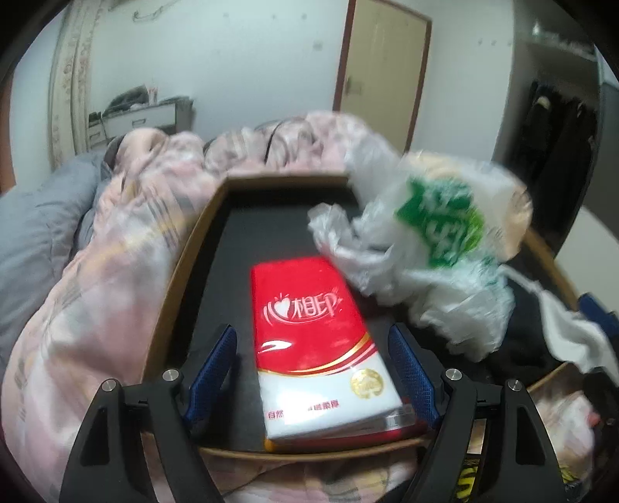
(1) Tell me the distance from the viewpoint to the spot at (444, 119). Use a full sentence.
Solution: The spot at (444, 119) appears at a camera distance of 168.4 centimeters.
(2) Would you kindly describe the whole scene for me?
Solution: An open gripper is over a shallow, dark-lined box or tray containing a red and white packet with Chinese lettering, a crumpled white plastic bag with green print, and some dark and white fabric-like items. The box rests on pale pink patterned bedding, with grey bedding to the left. In the background are a white wall, a closed door, a small cabinet with items on top, and dark clothes hanging on the right.
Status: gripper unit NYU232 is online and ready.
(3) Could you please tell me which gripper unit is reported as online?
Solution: The gripper unit reported as online is NYU232.
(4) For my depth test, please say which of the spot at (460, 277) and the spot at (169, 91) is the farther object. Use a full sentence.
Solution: Checking the spot at (460, 277) against the spot at (169, 91), the farther from the camera turns out to be the spot at (169, 91).
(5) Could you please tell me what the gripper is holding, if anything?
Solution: Nothing; its jaws are open.
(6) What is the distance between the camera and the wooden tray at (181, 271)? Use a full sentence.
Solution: In camera coordinates, the wooden tray at (181, 271) has a depth of 12.7 centimeters.
